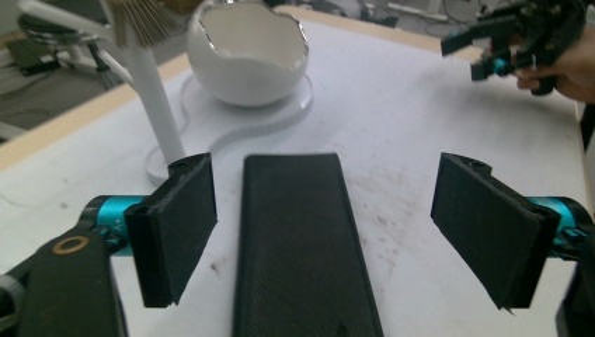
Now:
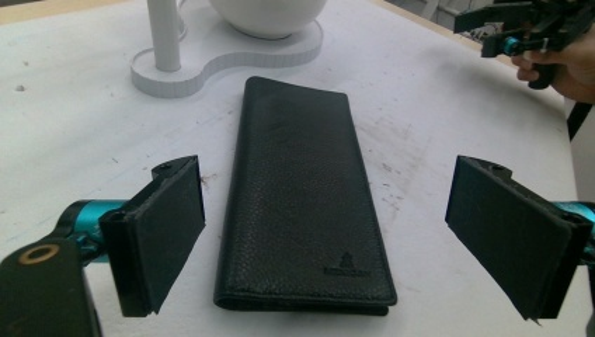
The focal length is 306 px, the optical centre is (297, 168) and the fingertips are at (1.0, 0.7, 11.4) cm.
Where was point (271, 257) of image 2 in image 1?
out of view
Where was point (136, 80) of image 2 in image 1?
[152, 179]
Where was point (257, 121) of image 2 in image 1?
[255, 200]
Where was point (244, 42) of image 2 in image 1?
[239, 117]
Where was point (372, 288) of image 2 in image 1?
out of view
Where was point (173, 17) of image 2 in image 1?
[167, 111]
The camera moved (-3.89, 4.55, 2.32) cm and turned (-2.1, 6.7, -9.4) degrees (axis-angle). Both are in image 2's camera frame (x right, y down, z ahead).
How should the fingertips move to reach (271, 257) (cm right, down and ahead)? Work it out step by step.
In image 1: out of view, so can't triangulate
Depth ~ 15.7 cm
Right of the camera = (x - centre x) * depth / focal length = (271 - 297) * 15.7 / 306 = -1.3 cm
Down from the camera = (y - centre y) * depth / focal length = (257 - 168) * 15.7 / 306 = 4.6 cm
From the fingertips = (right, down, depth) - fingertips = (-1.3, 4.6, 15.7) - (1.0, 0.7, 11.4) = (-2.3, 3.9, 4.3) cm
Between the fingers? no
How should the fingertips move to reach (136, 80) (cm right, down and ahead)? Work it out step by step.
In image 1: (152, 179)
Lens distortion: small
With the camera's turn undone = (152, 179) rotated by (2.1, -6.7, 9.4) degrees = (107, 140)
Shift in y = 140 - 80 = 60 px
Pixels from centre = 140 - 168 = -28 px
Depth = (focal length * move down - pixels from centre * move ahead) / shift = (306 * 4.55 - (-28) * 2.32) / 60 = (1392.3 - (-64.96)) / 60 = 1457.26 / 60 = 24.3 cm
Right of the camera ~ -12.9 cm
Down from the camera ~ -7.1 cm
From the fingertips = (right, down, depth) - fingertips = (-12.9, -7.1, 24.3) - (1.0, 0.7, 11.4) = (-13.9, -7.8, 12.9) cm
Between the fingers? no
